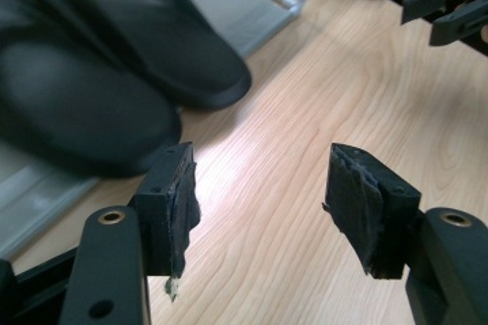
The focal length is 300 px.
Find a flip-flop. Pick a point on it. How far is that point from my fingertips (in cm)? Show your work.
Where the fingertips would meet: pixel (259, 178), depth ≈ 11.2 cm
Flip-flop: pixel (71, 108), depth ≈ 20.4 cm
Ahead = object depth - fingertip depth = 20.4 - 11.2 = 9.2 cm
Right of the fingertips ≈ -12.2 cm
Down from the fingertips ≈ -4.4 cm
Total distance = sqrt(ahead^2 + right^2 + down^2) = sqrt(9.2^2 + (-12.2)^2 + (-4.4)^2) = 15.9 cm
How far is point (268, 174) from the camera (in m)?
0.255
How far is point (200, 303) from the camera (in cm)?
19.2
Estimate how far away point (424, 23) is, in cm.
45.9
